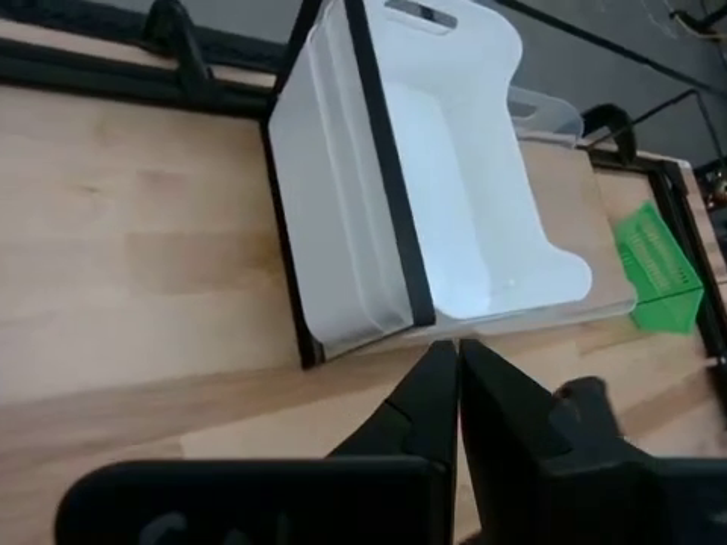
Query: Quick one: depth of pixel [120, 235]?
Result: 12.8 inches.
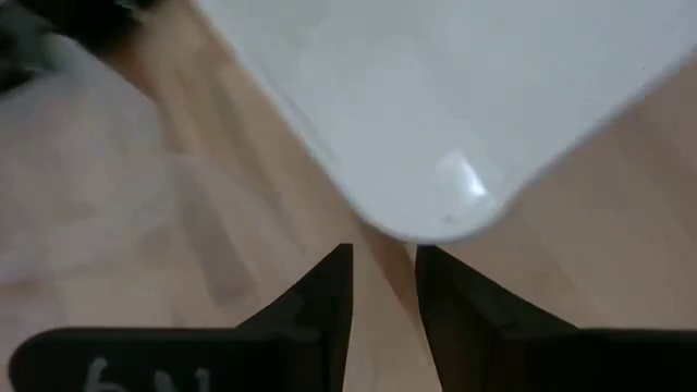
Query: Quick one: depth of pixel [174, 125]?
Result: 12.7 inches.
